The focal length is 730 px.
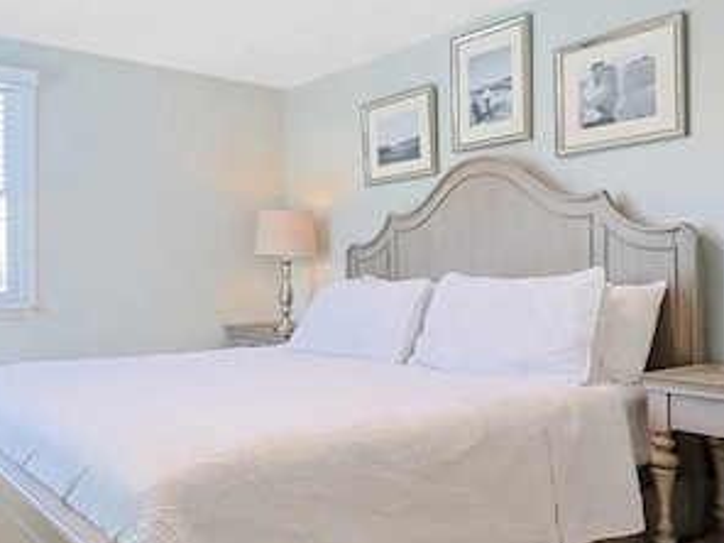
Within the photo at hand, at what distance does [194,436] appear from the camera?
1597 mm

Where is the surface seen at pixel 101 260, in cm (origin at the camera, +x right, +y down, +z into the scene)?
(-147, -6, 412)

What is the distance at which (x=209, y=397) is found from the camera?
2134 mm

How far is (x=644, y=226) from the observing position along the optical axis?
274cm

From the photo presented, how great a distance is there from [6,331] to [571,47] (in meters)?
3.11

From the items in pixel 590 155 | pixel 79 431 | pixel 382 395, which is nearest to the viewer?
pixel 79 431

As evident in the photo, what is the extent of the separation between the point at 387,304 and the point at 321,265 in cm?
147

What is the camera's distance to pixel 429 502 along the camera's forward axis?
5.72 feet

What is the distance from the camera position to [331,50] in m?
4.04

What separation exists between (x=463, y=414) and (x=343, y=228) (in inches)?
103

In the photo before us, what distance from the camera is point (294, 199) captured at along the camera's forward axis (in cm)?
479

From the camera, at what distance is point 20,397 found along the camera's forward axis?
220 centimetres

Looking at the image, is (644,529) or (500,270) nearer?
(644,529)

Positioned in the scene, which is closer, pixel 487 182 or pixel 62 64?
pixel 487 182

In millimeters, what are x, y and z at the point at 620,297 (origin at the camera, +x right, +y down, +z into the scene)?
(921, 93, 2574)

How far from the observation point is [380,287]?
10.9ft

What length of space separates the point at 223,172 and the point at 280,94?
695mm

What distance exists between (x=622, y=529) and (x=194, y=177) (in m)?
3.22

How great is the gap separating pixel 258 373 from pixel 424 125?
5.69 feet

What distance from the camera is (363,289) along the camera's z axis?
3.38 m

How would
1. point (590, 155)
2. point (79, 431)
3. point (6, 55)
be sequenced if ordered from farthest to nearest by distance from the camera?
point (6, 55) → point (590, 155) → point (79, 431)

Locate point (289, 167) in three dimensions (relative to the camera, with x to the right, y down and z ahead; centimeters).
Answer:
(-47, -69, 483)

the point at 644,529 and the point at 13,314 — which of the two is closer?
the point at 644,529
